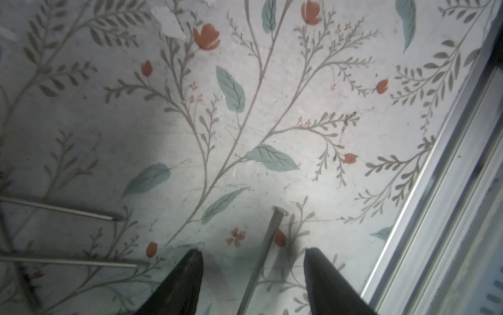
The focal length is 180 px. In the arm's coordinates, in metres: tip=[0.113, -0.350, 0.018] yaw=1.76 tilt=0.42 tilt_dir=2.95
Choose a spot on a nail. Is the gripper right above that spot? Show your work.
Nail: at (260, 259)
Where the gripper would land: (249, 249)
Error right in the picture: about 0.007 m
Error up in the picture: about -0.007 m
Picture right, in the arm's axes = (cos(yaw), sin(yaw)) = (cos(1.76), sin(1.76)) = (-0.188, 0.982)
Picture up, in the arm's axes = (-sin(yaw), cos(yaw)) = (-0.982, -0.188)
Move = error right * picture right + error up * picture up = 0.007 * (-0.188, 0.982) + (-0.007) * (-0.982, -0.188) = (0.006, 0.008) m
Target = tip + move = (0.113, -0.350) + (0.006, 0.008) = (0.119, -0.342) m
Distance to move = sqrt(0.006^2 + 0.008^2) = 0.010 m
Lined up (within 0.02 m)? 0.010 < 0.02, so yes
